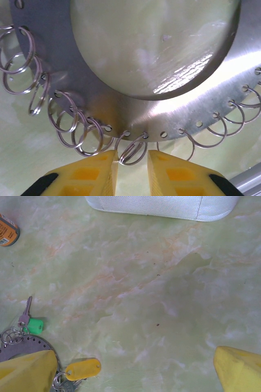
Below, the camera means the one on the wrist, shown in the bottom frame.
Q1. How far into the scene is the yellow-tagged key at (83, 369), counting from the camera (metres)?
A1. 0.218 m

Q2. Who's farther from the camera here, pixel (218, 308) or the green-headed key at (35, 326)?
A2. The green-headed key at (35, 326)

Q3. Which is closer: pixel (249, 330), pixel (10, 301)?
A3. Pixel (249, 330)

Q4. how far apart the yellow-tagged key at (83, 369) and pixel (78, 302)
(in metres)
A4. 0.098 m

Q5. Say how far pixel (185, 307) is from the green-headed key at (35, 326). (in metres)
A5. 0.229 m

